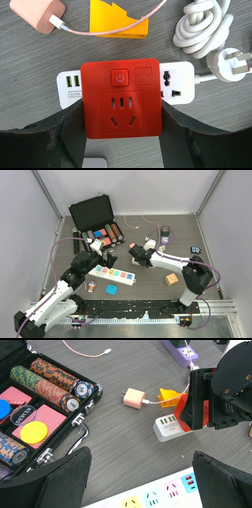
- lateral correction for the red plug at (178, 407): right
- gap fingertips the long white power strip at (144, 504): 19 cm
